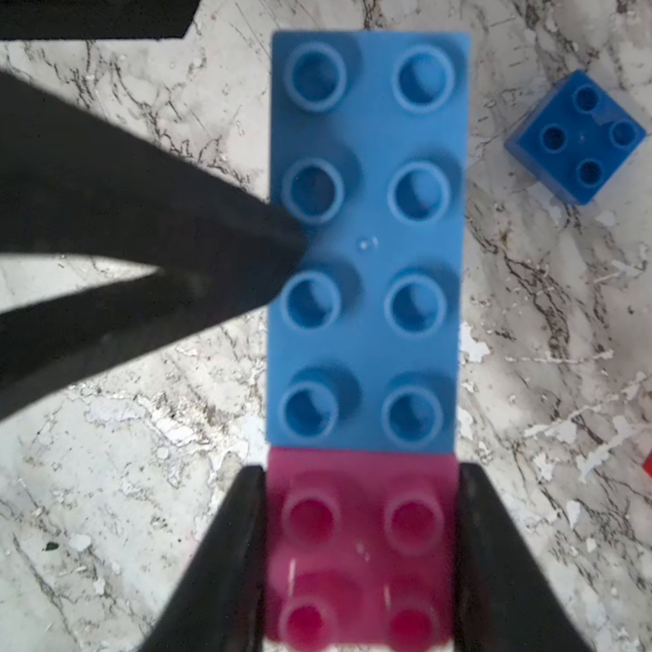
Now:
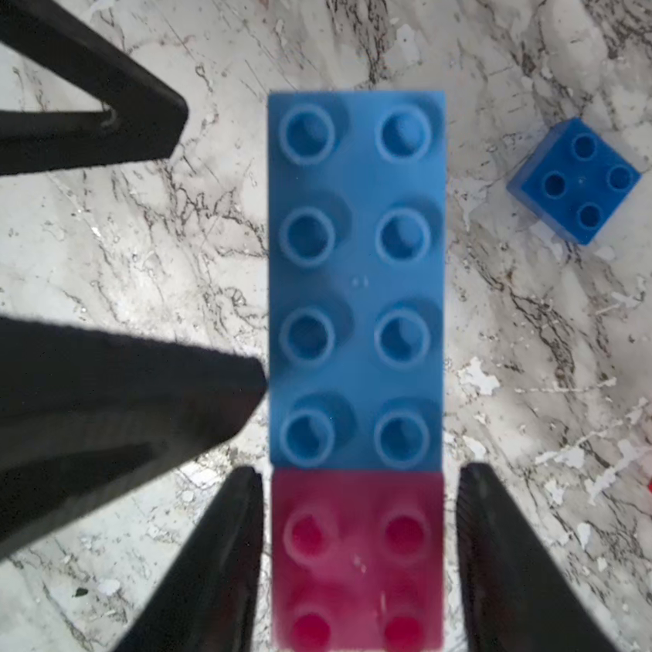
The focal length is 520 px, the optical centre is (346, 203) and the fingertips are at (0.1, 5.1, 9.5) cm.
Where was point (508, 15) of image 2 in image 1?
out of view
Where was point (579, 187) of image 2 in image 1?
[580, 142]
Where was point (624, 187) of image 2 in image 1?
[628, 143]
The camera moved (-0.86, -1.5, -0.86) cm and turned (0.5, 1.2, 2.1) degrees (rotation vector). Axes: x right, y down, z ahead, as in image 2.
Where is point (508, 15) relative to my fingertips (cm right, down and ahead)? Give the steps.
In image 1: out of view, so can't triangulate
Depth ≈ 20.4 cm
Right of the camera ≈ 6.4 cm
Down from the camera ≈ -6.9 cm
From the fingertips = (right, down, depth) - fingertips = (6.4, -6.9, 20.4) - (0.1, 5.1, 9.5) = (6.3, -12.0, 10.9) cm
Between the fingers? no
